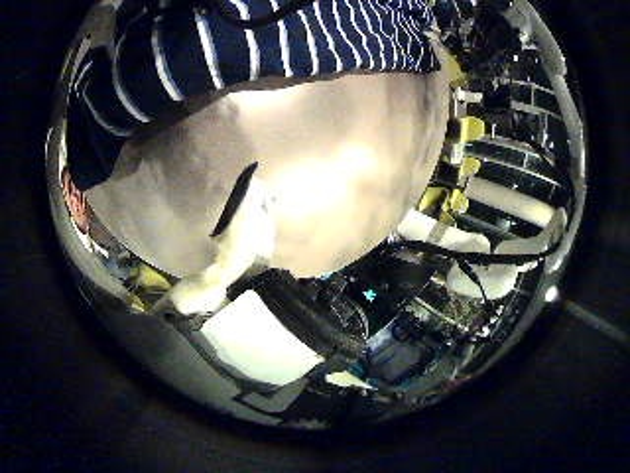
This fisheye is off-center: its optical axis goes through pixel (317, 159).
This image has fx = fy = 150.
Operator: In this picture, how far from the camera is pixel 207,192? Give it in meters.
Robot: It's about 0.118 meters away.
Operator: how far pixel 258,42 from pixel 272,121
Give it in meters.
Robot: The distance is about 0.071 meters.
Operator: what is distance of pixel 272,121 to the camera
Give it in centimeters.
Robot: 13.8 centimeters, roughly.
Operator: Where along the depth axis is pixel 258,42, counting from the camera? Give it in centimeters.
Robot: Its depth is about 8.8 centimeters.
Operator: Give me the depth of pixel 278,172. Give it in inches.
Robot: Close to 5.9 inches.
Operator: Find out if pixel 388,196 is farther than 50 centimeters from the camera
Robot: no
